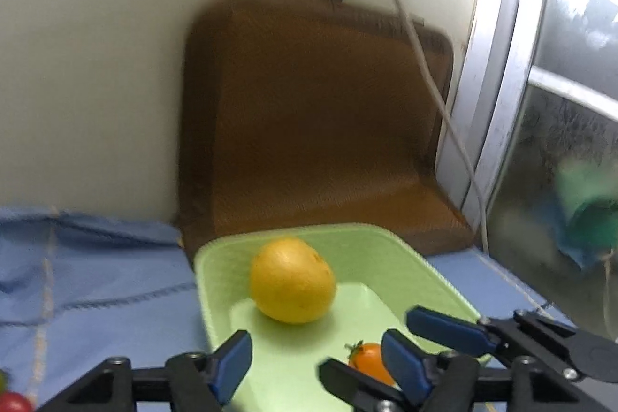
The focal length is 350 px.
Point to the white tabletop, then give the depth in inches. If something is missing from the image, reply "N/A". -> N/A
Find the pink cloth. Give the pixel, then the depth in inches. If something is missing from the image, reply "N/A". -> N/A
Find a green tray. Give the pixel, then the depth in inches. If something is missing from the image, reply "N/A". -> (431, 271), 11 inches
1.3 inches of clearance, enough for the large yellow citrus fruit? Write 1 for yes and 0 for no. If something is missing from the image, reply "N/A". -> 0
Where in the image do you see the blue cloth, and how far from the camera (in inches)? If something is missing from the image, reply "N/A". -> (55, 271), 11 inches
